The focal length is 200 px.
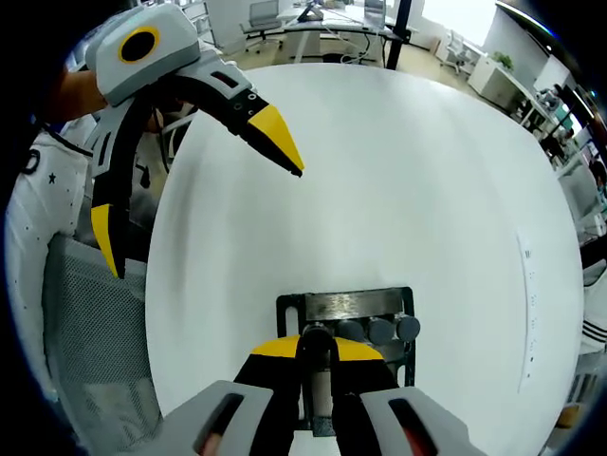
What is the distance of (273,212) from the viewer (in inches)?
8.62

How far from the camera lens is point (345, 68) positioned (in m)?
0.334

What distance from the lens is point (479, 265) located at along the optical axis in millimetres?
197

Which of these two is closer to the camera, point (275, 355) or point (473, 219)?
point (275, 355)

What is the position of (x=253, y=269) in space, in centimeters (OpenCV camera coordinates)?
(-6.0, 2.9, 20.0)

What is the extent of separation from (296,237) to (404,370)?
0.610ft

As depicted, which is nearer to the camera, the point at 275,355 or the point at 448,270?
the point at 275,355

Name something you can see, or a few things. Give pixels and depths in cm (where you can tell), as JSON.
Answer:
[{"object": "end stopper", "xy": [315, 334], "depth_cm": 12.1}, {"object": "glass vial", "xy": [322, 391]}]

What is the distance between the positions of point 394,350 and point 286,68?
536 millimetres

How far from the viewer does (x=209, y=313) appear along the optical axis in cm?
18.5

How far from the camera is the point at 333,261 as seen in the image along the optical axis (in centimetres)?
20.2

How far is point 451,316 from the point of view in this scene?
18.0 cm

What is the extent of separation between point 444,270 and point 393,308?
0.107m

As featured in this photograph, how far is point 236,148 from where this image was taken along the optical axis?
0.251m

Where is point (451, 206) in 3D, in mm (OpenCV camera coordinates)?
(189, -47, 222)

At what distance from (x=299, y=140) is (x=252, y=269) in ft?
0.596

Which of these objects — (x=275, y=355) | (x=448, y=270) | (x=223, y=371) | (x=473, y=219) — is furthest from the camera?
(x=473, y=219)

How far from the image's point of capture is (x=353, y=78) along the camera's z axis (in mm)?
316
